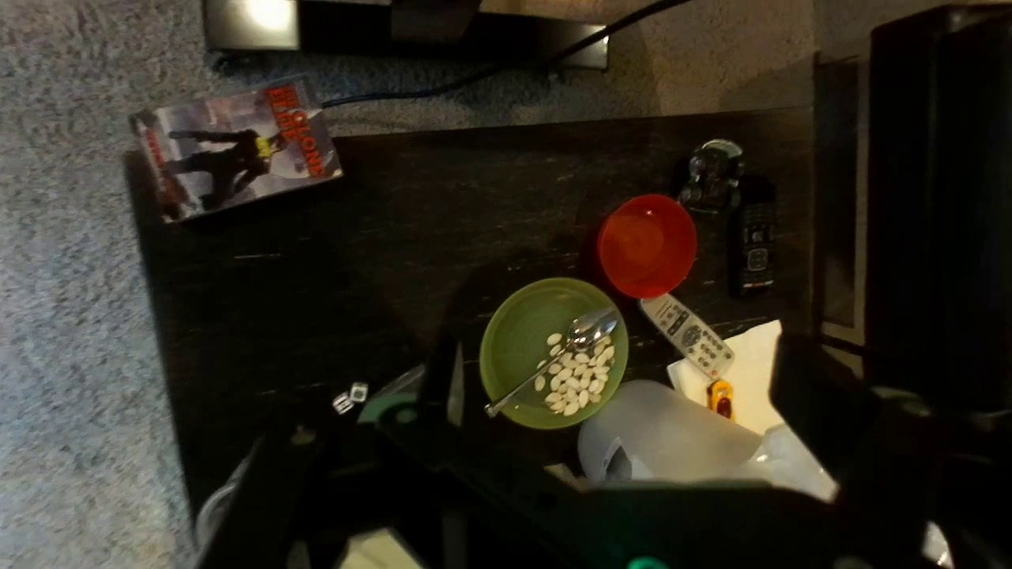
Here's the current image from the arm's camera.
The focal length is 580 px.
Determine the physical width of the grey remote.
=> 4.7 cm
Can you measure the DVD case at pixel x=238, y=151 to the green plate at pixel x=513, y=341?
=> 36.0 cm
